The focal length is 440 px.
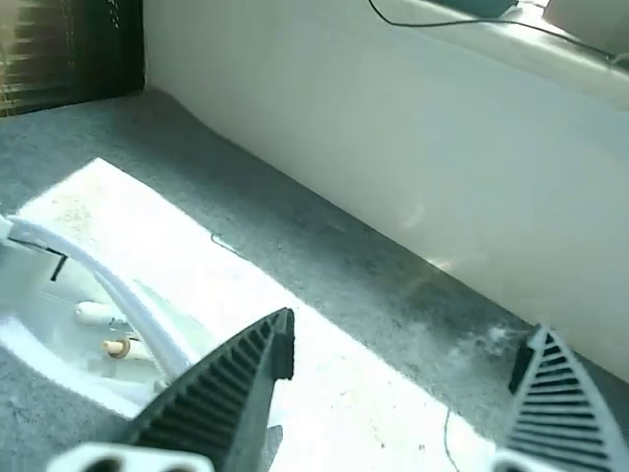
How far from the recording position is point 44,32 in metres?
0.612

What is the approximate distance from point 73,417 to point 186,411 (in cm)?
29.3

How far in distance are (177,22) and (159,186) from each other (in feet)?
0.839

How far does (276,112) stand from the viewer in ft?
1.918

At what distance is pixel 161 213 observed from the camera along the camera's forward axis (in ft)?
1.661

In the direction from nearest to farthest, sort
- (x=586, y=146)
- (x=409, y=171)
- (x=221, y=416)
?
(x=221, y=416) → (x=586, y=146) → (x=409, y=171)

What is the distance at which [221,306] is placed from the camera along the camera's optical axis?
0.420 m

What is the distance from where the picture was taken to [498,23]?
366mm

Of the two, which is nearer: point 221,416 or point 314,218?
point 221,416

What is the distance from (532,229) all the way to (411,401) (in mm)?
206

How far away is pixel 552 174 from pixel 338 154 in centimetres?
24.3

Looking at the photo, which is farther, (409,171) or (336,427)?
(409,171)

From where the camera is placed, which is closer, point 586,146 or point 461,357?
point 586,146

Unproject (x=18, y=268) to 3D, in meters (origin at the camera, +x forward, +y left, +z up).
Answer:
(0.173, 0.120, -0.013)

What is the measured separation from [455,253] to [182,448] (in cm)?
46.1

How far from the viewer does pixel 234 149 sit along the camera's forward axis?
0.644 meters

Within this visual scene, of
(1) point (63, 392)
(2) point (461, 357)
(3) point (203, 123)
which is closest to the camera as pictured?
(1) point (63, 392)

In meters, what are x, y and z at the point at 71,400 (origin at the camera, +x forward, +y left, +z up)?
(0.326, 0.187, -0.121)

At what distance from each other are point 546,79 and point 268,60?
332mm

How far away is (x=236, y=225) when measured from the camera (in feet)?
1.694

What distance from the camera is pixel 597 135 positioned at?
14.45 inches

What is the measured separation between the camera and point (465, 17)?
0.373 metres

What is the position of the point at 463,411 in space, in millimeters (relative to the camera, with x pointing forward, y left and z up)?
(384, -119, -151)
